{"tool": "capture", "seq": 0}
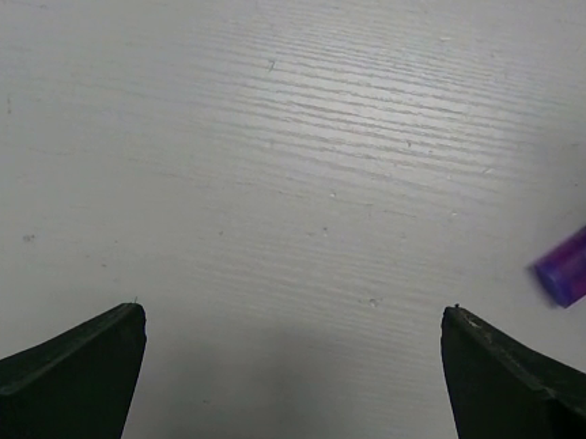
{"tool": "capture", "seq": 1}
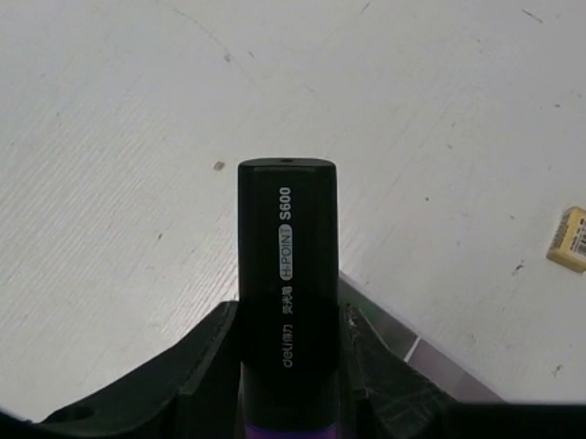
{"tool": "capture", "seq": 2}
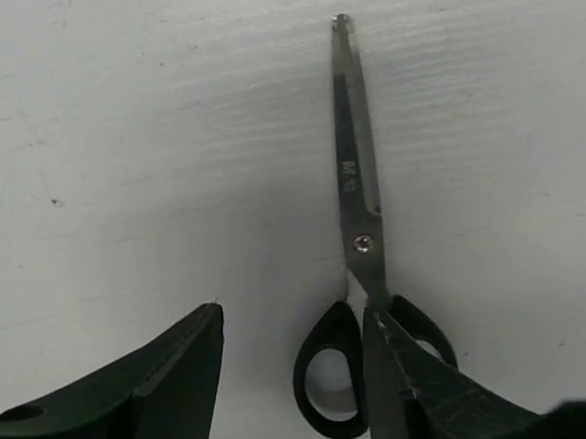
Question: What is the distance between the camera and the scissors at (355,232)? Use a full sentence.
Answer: The camera is separated from the scissors at (355,232) by 18.1cm.

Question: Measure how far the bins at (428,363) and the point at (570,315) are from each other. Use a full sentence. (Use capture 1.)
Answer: The real-world distance between the bins at (428,363) and the point at (570,315) is approximately 15.6cm.

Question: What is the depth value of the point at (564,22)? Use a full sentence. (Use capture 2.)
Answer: The point at (564,22) sits 15.4cm from the camera.

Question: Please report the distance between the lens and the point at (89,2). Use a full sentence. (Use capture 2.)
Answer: In camera coordinates, the point at (89,2) has a depth of 15.8cm.

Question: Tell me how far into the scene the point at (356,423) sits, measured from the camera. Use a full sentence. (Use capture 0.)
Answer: The point at (356,423) appears at a camera distance of 25.8cm.

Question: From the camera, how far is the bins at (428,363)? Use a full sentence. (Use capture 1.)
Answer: The distance from the camera to the bins at (428,363) comes out to 19.3cm.

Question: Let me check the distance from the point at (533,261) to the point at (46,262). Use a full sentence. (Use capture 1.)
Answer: From the point at (533,261) to the point at (46,262) it is 28.7cm.

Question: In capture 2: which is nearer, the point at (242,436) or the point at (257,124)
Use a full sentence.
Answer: Checking the point at (242,436) against the point at (257,124), the one with less depth is the point at (257,124).

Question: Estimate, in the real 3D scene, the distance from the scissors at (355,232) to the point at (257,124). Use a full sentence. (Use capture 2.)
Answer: The actual distance between the scissors at (355,232) and the point at (257,124) is close to 4.8cm.

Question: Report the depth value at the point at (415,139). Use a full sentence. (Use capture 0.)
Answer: Relative to the camera, the point at (415,139) sits at a depth of 25.7cm.

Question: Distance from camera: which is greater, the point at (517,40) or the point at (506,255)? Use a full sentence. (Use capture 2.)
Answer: Between the point at (517,40) and the point at (506,255), the more distant from the lens is the point at (506,255).

